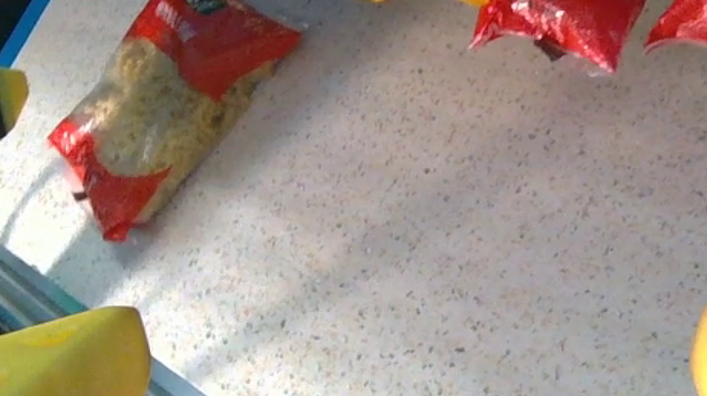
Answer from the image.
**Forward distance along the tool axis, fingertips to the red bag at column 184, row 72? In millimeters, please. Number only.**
359

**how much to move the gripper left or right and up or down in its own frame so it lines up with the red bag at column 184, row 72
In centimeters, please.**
left 17.7, down 10.4

